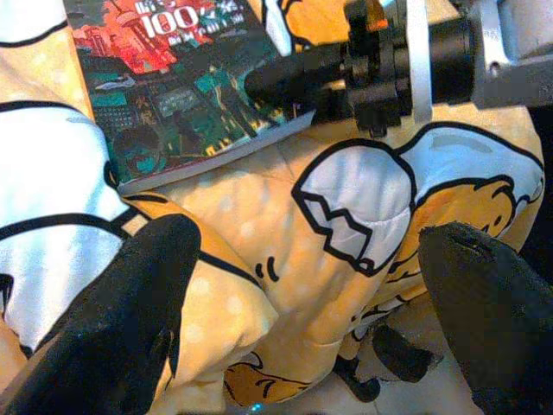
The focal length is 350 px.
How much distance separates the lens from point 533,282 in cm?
6.7

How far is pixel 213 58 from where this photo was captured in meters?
0.273

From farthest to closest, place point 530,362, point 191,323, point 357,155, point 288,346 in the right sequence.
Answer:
point 288,346 → point 357,155 → point 191,323 → point 530,362

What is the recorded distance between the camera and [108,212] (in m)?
0.210

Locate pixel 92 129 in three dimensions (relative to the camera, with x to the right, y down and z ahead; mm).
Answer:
(-122, -51, 226)

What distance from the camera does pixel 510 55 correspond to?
0.171 meters

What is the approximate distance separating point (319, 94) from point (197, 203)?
0.375 ft

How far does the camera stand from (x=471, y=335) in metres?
0.076

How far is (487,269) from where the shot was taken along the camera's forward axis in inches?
2.87

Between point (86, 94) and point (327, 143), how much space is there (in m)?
0.186

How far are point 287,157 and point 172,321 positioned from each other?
0.206 metres

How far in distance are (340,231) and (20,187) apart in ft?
0.718

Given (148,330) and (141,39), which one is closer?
(148,330)

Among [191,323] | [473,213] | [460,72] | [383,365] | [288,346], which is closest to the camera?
[460,72]

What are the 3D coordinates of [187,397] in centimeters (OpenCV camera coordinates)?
(-8.5, 17.1, 31.8)

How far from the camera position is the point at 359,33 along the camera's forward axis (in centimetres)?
19.8

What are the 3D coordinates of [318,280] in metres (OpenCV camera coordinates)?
(0.032, 0.062, 0.301)

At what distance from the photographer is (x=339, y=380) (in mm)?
774

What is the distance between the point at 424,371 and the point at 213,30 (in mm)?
472

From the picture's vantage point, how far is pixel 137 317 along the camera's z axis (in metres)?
0.065

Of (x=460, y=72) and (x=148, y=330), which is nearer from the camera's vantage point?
(x=148, y=330)

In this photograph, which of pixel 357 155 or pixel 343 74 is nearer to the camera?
pixel 343 74

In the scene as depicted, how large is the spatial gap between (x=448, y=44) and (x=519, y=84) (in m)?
0.041
